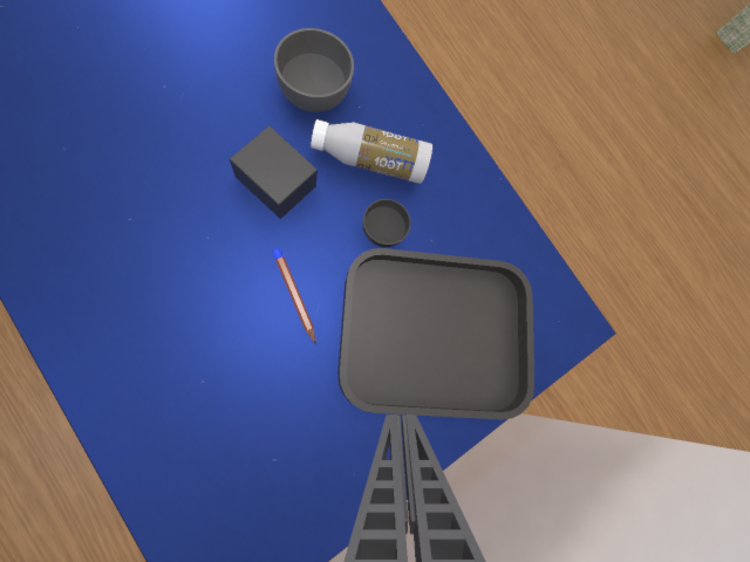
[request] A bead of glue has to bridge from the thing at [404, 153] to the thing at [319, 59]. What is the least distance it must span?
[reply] 2 centimetres
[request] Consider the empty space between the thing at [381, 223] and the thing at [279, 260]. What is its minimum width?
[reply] 9 centimetres
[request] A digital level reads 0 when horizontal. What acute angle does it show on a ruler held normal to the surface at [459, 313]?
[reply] 90°
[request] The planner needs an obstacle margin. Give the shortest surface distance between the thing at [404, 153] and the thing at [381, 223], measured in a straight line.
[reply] 3 centimetres
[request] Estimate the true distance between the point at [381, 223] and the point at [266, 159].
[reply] 14 centimetres
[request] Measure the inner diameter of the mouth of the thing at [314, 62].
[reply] 8 centimetres
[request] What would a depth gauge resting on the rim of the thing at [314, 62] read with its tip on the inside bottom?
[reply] 3 centimetres
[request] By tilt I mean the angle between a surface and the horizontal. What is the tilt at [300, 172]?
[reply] 1°
